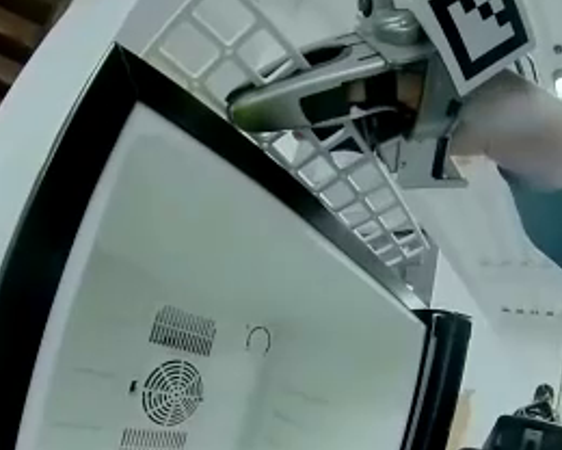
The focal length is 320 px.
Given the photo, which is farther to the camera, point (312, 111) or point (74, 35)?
point (74, 35)

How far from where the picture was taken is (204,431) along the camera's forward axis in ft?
1.199

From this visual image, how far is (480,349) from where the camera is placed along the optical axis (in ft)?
15.675

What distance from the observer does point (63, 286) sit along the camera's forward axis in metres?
0.111

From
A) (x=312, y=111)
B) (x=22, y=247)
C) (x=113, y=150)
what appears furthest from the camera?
(x=312, y=111)

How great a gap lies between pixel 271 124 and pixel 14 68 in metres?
2.308

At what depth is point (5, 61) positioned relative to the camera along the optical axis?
62.73 inches

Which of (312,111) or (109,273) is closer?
(312,111)

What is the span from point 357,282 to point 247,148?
0.154 meters

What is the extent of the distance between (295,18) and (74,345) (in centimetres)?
192.5

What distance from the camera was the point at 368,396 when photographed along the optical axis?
0.370 m

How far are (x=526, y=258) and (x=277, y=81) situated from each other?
4237 millimetres

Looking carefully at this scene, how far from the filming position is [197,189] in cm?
18.6

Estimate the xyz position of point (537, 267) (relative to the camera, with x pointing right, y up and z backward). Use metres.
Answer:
(3.007, -0.322, -3.405)

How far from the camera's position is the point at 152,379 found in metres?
0.326

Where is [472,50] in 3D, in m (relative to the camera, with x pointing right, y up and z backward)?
(0.105, 0.100, -0.171)

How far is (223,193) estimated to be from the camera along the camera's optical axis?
0.189 meters
